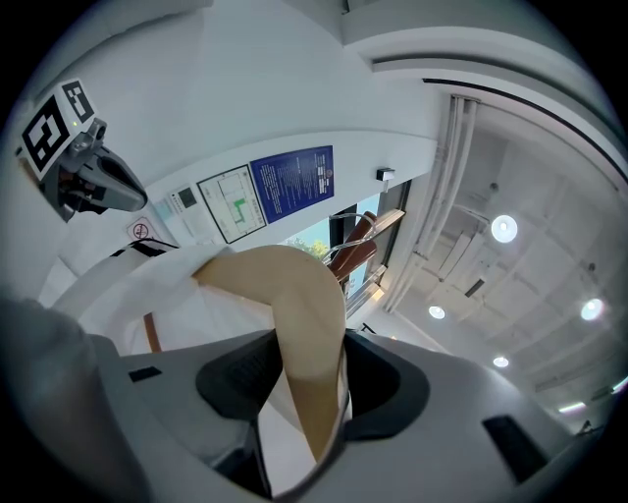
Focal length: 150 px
Find the real distance, not the image one, between pixel x=387, y=165 and pixel x=314, y=251.
[A] 119.6 centimetres
[B] 178.8 centimetres
[A] 119.6 centimetres
Tell me the distance from the viewpoint to pixel x=355, y=345.
[A] 8.1 centimetres
[B] 11.5 centimetres
[A] 8.1 centimetres
Does pixel x=314, y=279 appear closer to the camera than pixel x=346, y=191 in this picture?
[A] No
[B] Yes
[B] Yes
Am I right that pixel x=190, y=264 is closer to the camera than pixel x=314, y=251, or not?
[A] No
[B] Yes
[B] Yes
